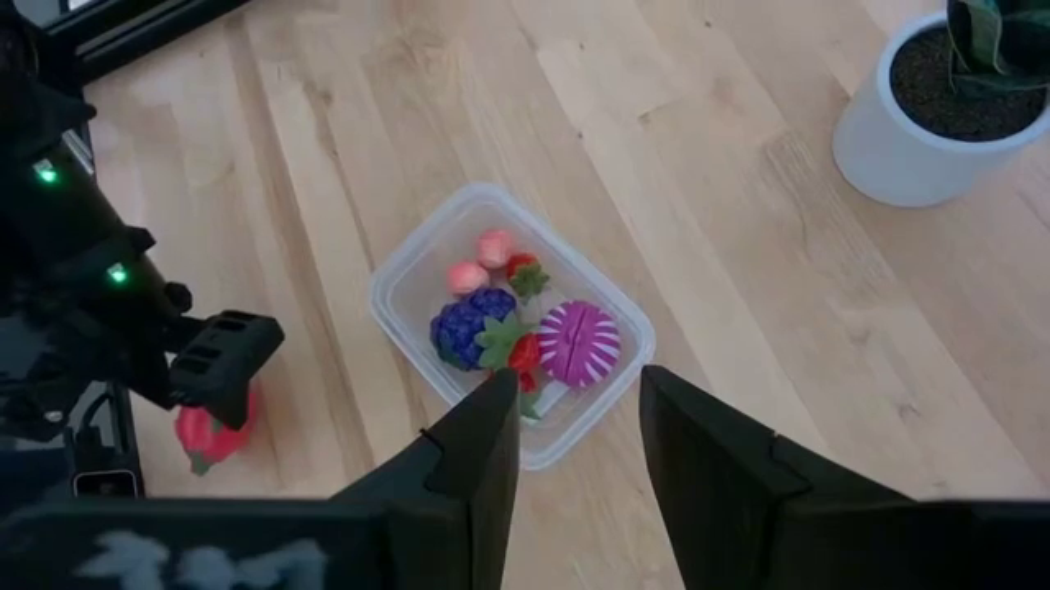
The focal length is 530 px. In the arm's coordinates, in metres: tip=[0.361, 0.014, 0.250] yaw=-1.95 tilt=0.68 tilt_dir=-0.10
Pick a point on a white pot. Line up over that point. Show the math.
White pot: at (909, 166)
Spot straight below the gripper: (630, 435)
Offset right in the picture ≈ 0.177 m
Offset up in the picture ≈ 0.153 m
Picture right, in the arm's axes = (cos(yaw), sin(yaw)) = (cos(-1.95), sin(-1.95)) = (-0.370, -0.929)
Picture up, in the arm's axes = (-sin(yaw), cos(yaw)) = (0.929, -0.370)
Move = offset right * picture right + offset up * picture up = 0.177 * (-0.370, -0.929) + 0.153 * (0.929, -0.370) = (0.077, -0.221) m
Target = tip + move = (0.361, 0.014) + (0.077, -0.221) = (0.438, -0.207) m
Length of the move = sqrt(0.077^2 + (-0.221)^2) = 0.234 m
Lined up to begin with (within 0.02 m)? 0.234 >= 0.02, so no
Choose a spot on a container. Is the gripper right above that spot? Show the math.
Container: at (410, 295)
Spot straight below the gripper: (630, 435)
Offset right in the picture ≈ -0.158 m
Offset up in the picture ≈ 0.105 m
Picture right, in the arm's axes = (cos(yaw), sin(yaw)) = (cos(-1.95), sin(-1.95)) = (-0.370, -0.929)
Picture up, in the arm's axes = (-sin(yaw), cos(yaw)) = (0.929, -0.370)
Move = offset right * picture right + offset up * picture up = -0.158 * (-0.370, -0.929) + 0.105 * (0.929, -0.370) = (0.156, 0.108) m
Target = tip + move = (0.361, 0.014) + (0.156, 0.108) = (0.517, 0.122) m
Length of the move = sqrt(0.156^2 + 0.108^2) = 0.190 m
Lined up (within 0.02 m)? 0.190 >= 0.02, so no
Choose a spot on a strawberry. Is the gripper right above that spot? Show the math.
Strawberry: at (527, 277)
Spot straight below the gripper: (630, 435)
Offset right in the picture ≈ -0.064 m
Offset up in the picture ≈ 0.108 m
Picture right, in the arm's axes = (cos(yaw), sin(yaw)) = (cos(-1.95), sin(-1.95)) = (-0.370, -0.929)
Picture up, in the arm's axes = (-sin(yaw), cos(yaw)) = (0.929, -0.370)
Move = offset right * picture right + offset up * picture up = -0.064 * (-0.370, -0.929) + 0.108 * (0.929, -0.370) = (0.124, 0.019) m
Target = tip + move = (0.361, 0.014) + (0.124, 0.019) = (0.485, 0.033) m
Length of the move = sqrt(0.124^2 + 0.019^2) = 0.125 m
Lined up (within 0.02 m)? 0.125 >= 0.02, so no
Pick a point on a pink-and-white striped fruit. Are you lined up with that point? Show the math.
Pink-and-white striped fruit: at (578, 326)
Spot straight below the gripper: (630, 435)
Offset right in the picture ≈ -0.026 m
Offset up in the picture ≈ 0.064 m
Picture right, in the arm's axes = (cos(yaw), sin(yaw)) = (cos(-1.95), sin(-1.95)) = (-0.370, -0.929)
Picture up, in the arm's axes = (-sin(yaw), cos(yaw)) = (0.929, -0.370)
Move = offset right * picture right + offset up * picture up = -0.026 * (-0.370, -0.929) + 0.064 * (0.929, -0.370) = (0.069, 0.000) m
Target = tip + move = (0.361, 0.014) + (0.069, 0.000) = (0.430, 0.014) m
Length of the move = sqrt(0.069^2 + 0.000^2) = 0.069 m
Lined up (within 0.02 m)? 0.069 >= 0.02, so no
